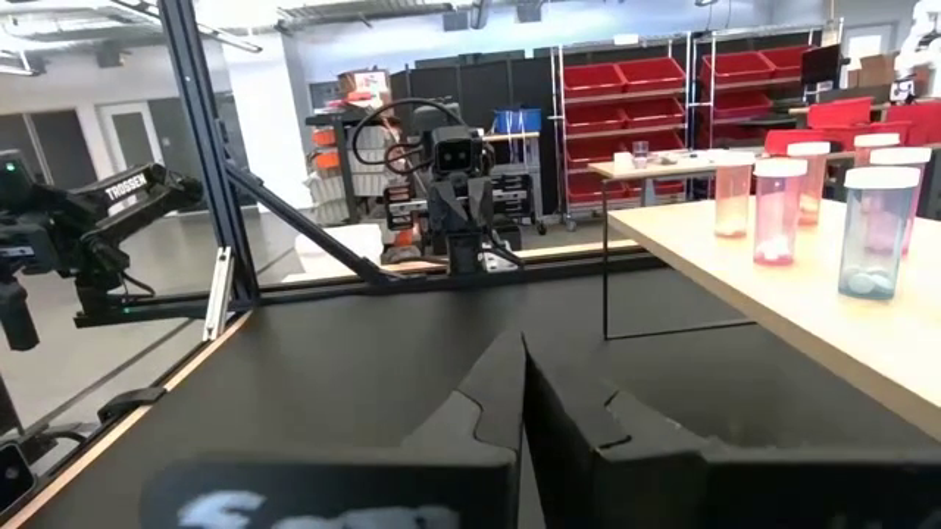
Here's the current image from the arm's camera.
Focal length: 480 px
(1) Guess how far the cap at (903, 155) is from the lens. (Unit: cm) Tell me briefly.
Solution: Approximately 28.1cm.
(2) Whats the length of the pink bottle at (780, 171)
(Unit: cm) Tell me briefly.
Solution: It comes to about 6.4cm.
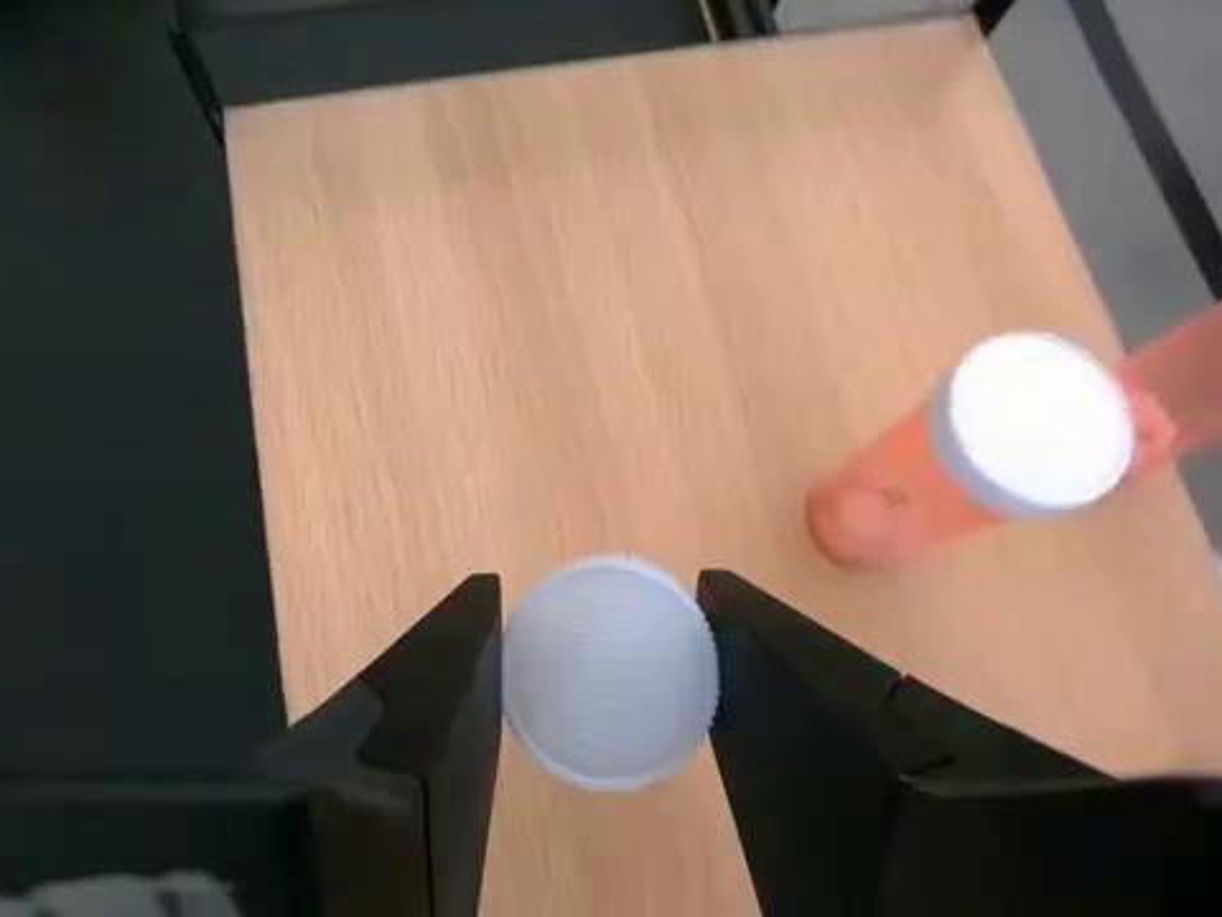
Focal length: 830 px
(3) Guess how far the white cap at (609, 683) is from the lens. (Unit: cm) Tell me briefly.
Solution: Approximately 9.6cm.
(4) Whats the length of the bottle at (1011, 449)
(Unit: cm) Tell me briefly.
Solution: It comes to about 6.1cm.
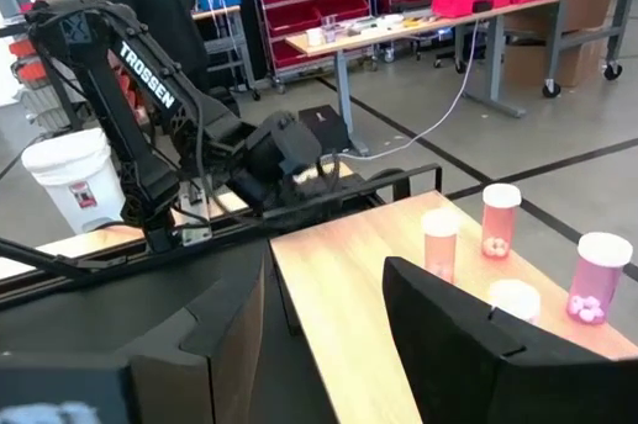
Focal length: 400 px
(5) Guess how far the pink bottle at (605, 249) is from the lens. (Unit: cm) Tell me briefly.
Solution: Approximately 25.0cm.
